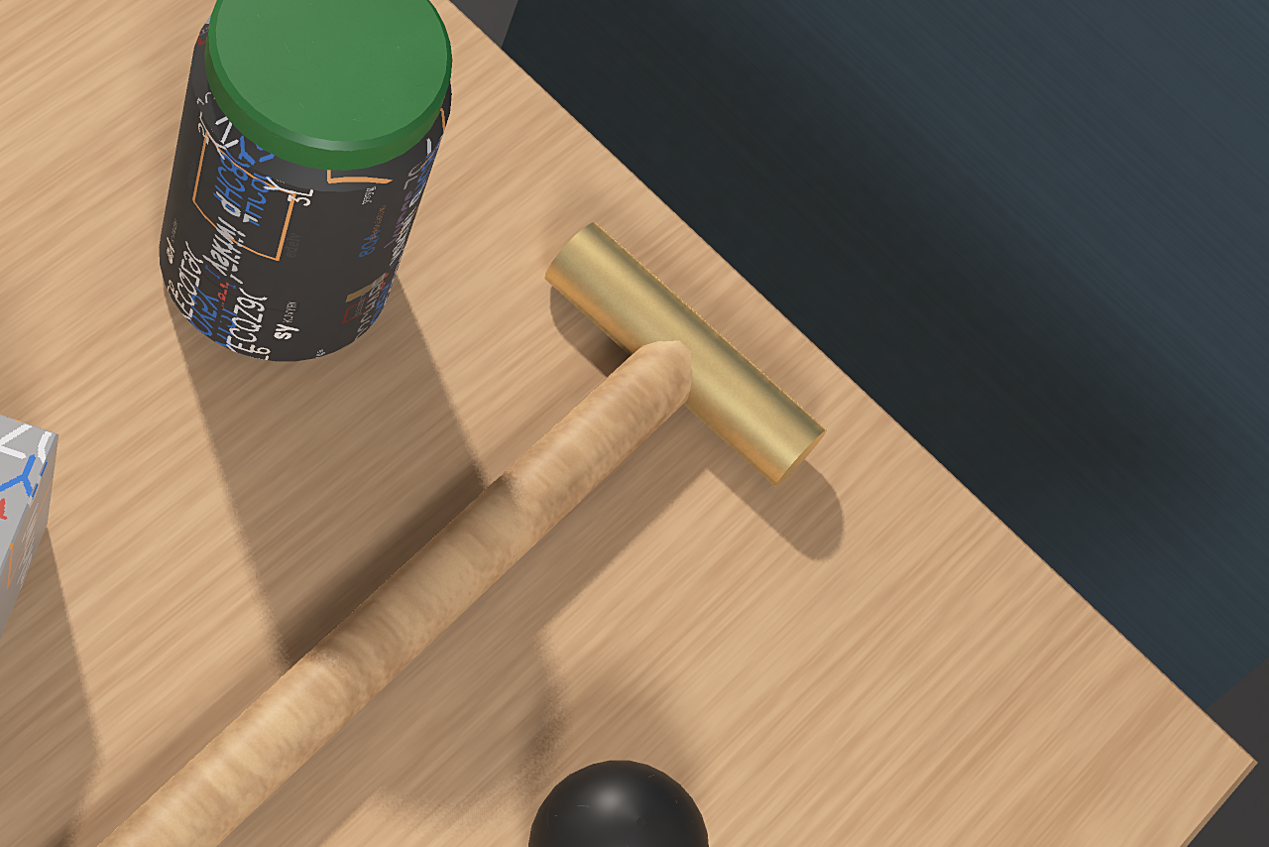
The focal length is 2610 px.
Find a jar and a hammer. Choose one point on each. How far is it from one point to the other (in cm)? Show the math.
Jar: at (301, 168), depth ≈ 78.5 cm
Hammer: at (490, 534), depth ≈ 85.1 cm
Offset across the image ≈ 12.5 cm
Depth offset = 85.1 - 78.5 = 6.6 cm
Total distance = √(offset across the image² + depth offset²) = √(12.5² + 6.6²) = 14.1 cm
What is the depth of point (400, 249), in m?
0.858
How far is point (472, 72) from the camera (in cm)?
96.4
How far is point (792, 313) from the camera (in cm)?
142.3
